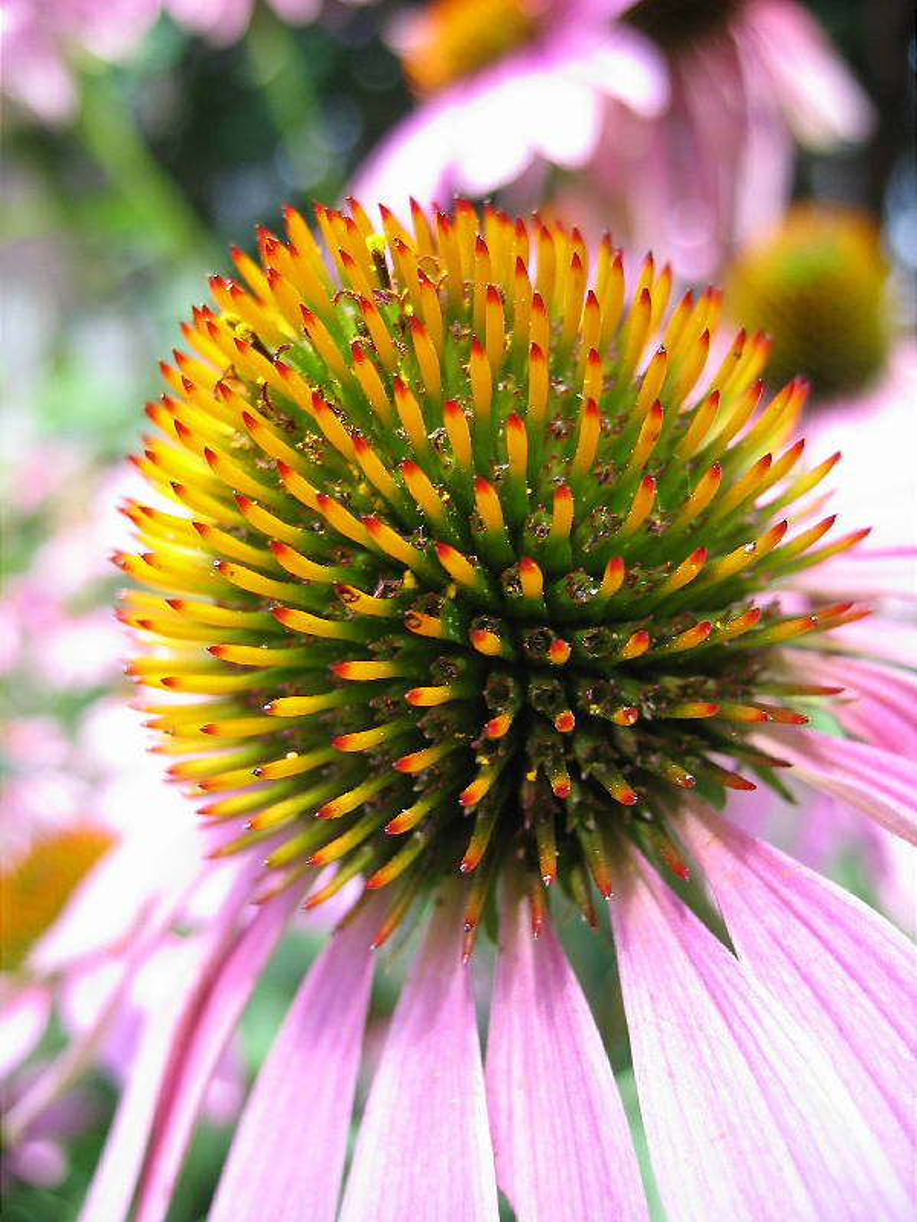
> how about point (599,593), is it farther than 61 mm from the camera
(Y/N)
Y
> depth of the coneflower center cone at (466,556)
Looks like 81 mm.
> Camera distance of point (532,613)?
Looks like 80 mm.
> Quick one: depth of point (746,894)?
It's 78 mm away.
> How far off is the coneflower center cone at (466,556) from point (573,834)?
approx 14 mm
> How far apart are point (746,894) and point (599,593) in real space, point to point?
Around 16 mm.
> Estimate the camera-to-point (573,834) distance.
81 mm, roughly.
